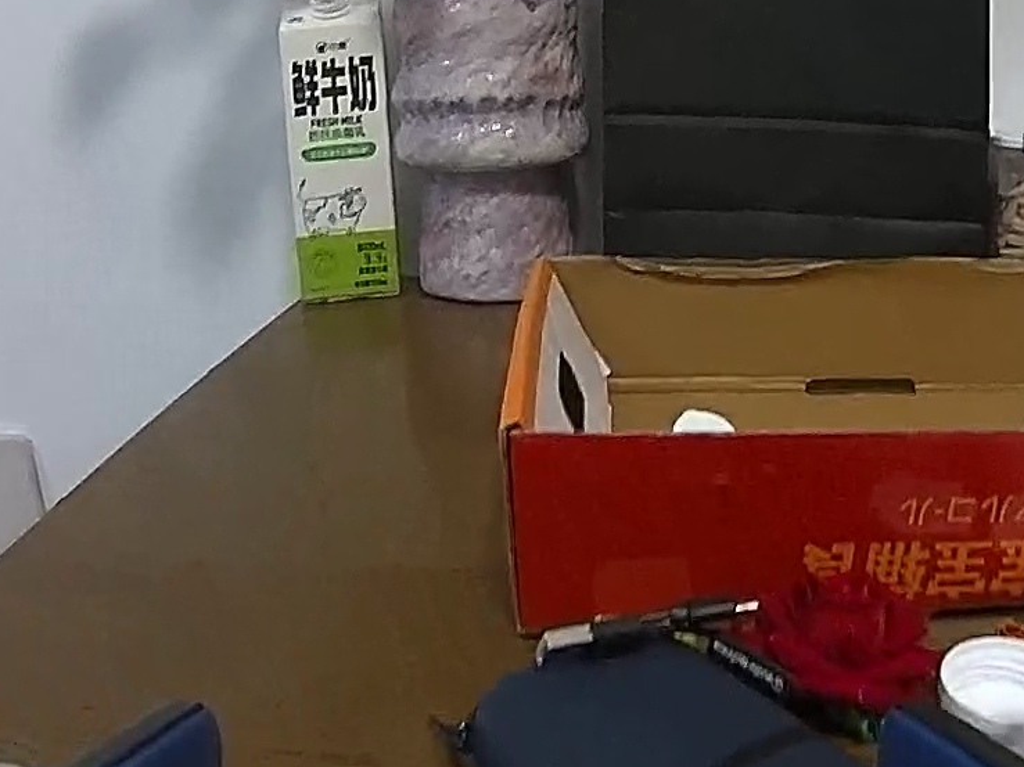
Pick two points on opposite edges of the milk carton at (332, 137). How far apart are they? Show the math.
Actual size ≈ 7.3 cm
Edges: (287, 141), (390, 134)
Apparent size = √((390 - 287)² + (141 - 134)²) = 103 px
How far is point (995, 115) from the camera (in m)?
0.714
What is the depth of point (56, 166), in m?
0.830
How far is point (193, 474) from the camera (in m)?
0.461
